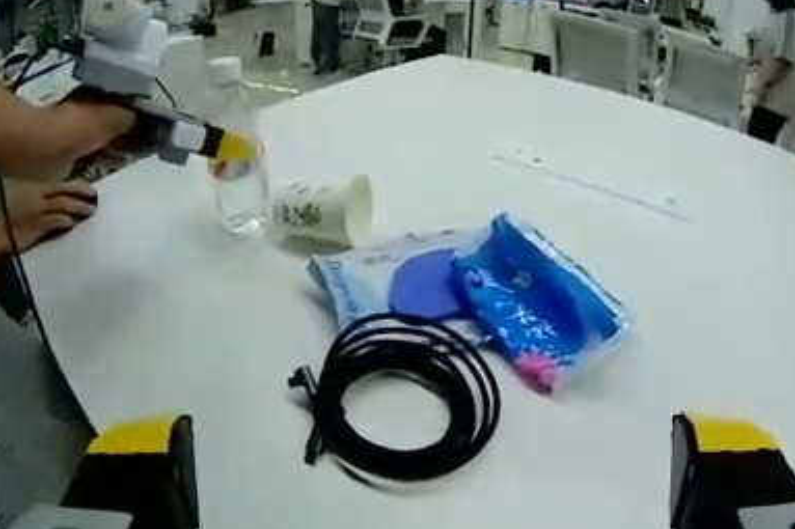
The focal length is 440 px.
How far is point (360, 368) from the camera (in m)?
0.282
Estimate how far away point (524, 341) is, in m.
0.309
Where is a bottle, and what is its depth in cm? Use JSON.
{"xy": [239, 179], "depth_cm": 39.8}
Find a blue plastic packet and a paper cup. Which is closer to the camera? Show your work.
Blue plastic packet: pixel (549, 314), depth ≈ 31.8 cm
Paper cup: pixel (331, 214), depth ≈ 38.4 cm
Depths: 31.8 < 38.4
Closer: blue plastic packet
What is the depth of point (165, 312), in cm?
32.9
